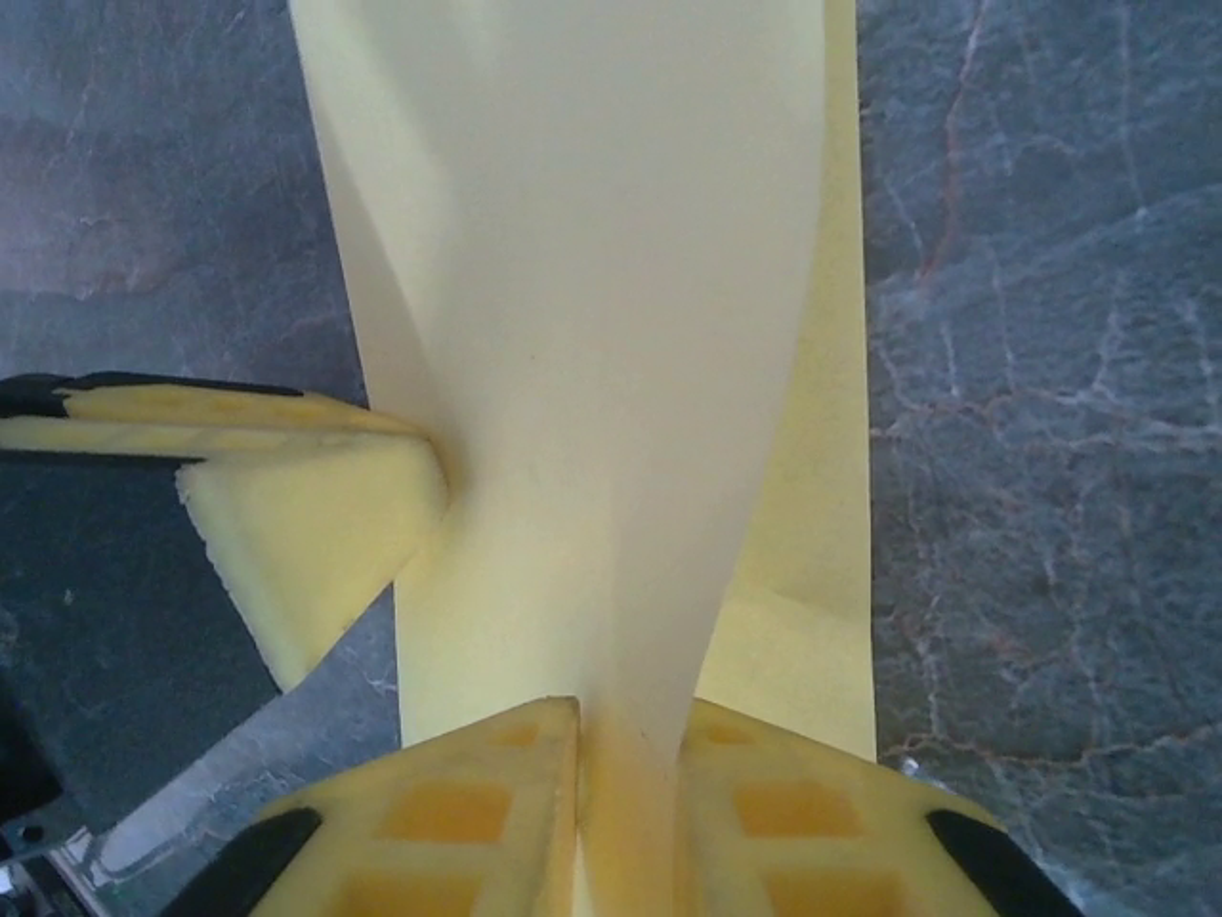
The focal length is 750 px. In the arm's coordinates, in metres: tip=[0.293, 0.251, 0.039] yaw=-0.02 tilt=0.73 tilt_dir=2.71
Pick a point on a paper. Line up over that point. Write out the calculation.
Paper: at (575, 186)
Spot straight below the gripper: (710, 673)
Gap right in the image ≈ -0.023 m
Gap up in the image ≈ 0.071 m
Image right, in the arm's axes = (cos(yaw), sin(yaw)) = (cos(-0.02), sin(-0.02)) = (1.000, -0.020)
Image up, in the arm's axes = (-sin(yaw), cos(yaw)) = (0.020, 1.000)
Move = gap right × image right + gap up × image up = -0.023 × (1.000, -0.020) + 0.071 × (0.020, 1.000) = (-0.022, 0.071) m
Target = tip + move = (0.293, 0.251) + (-0.022, 0.071) = (0.271, 0.322) m
Length of the move = √((-0.022)² + 0.071²) = 0.074 m
Lined up before the move (within 0.02 m)? 0.074 ≥ 0.02, so no
